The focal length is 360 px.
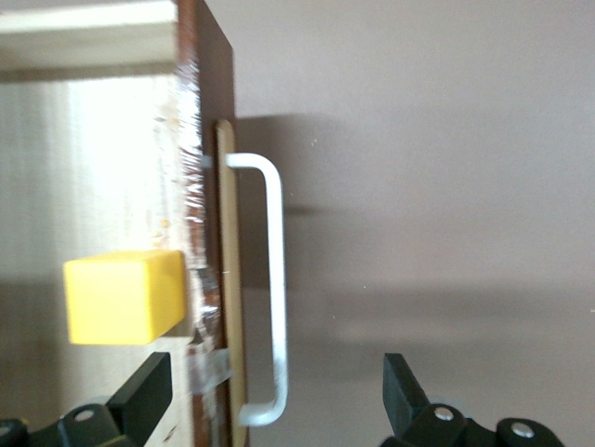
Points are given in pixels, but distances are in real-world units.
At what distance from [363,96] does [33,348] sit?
35.1 centimetres

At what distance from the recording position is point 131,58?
9.13 inches

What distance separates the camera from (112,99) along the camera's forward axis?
0.817ft

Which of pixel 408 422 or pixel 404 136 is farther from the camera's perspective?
pixel 404 136

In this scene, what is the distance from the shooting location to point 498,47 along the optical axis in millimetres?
328

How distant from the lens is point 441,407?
0.346 ft

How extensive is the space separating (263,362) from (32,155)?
0.901 feet

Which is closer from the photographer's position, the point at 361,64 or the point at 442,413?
the point at 442,413

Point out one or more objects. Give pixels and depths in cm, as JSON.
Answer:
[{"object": "handle", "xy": [276, 279], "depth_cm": 21.7}, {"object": "block", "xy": [125, 296], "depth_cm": 20.5}]

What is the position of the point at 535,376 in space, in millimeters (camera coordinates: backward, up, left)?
(-343, -143, -226)

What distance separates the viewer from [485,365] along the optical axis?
1.143 ft

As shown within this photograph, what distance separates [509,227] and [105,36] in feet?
1.158

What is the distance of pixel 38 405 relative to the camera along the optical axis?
0.277m

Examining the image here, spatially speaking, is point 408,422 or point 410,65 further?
point 410,65

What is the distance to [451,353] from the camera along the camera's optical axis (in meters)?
0.352

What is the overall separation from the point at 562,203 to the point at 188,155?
33.4 cm

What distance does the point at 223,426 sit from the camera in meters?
0.203

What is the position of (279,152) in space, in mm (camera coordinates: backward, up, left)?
(-359, 75, 21)
